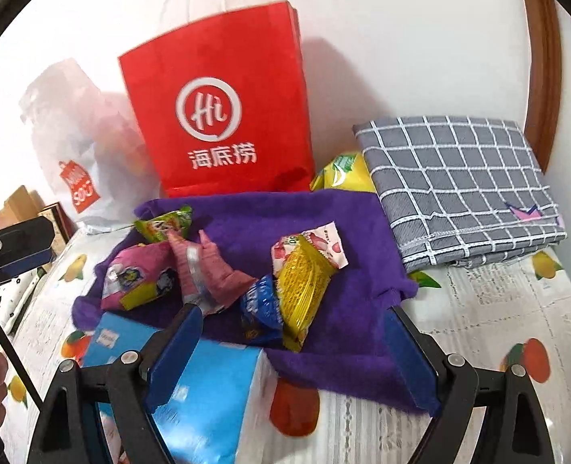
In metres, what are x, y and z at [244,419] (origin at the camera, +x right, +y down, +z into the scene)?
(-0.024, 0.105, 0.108)

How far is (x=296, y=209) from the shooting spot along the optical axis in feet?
1.03

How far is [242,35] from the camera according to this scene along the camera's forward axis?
200mm

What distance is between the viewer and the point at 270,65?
0.22 m

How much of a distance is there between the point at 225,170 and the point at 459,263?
31.0cm

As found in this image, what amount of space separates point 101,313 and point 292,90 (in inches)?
12.53

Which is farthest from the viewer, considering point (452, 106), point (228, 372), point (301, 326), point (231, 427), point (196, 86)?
point (452, 106)

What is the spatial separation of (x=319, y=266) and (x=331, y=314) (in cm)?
4.5

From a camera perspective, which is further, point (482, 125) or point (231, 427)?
point (482, 125)

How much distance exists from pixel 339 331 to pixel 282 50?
283 millimetres

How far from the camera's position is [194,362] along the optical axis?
0.445ft

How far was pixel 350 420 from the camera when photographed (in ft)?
0.46

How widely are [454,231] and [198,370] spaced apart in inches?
10.56

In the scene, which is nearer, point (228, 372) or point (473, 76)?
point (228, 372)

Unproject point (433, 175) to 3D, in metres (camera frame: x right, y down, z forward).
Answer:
(0.193, -0.075, 0.277)

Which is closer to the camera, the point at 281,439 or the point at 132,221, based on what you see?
the point at 281,439

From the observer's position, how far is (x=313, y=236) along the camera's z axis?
26.8 cm

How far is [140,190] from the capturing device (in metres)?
0.35

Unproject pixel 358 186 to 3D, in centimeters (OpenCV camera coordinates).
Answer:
(9.1, -5.8, 30.0)

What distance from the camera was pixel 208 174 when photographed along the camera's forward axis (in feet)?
1.07

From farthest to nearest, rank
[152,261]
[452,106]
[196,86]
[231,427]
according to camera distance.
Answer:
[452,106] → [196,86] → [152,261] → [231,427]

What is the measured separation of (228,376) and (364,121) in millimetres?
399

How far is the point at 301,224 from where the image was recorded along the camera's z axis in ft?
1.01
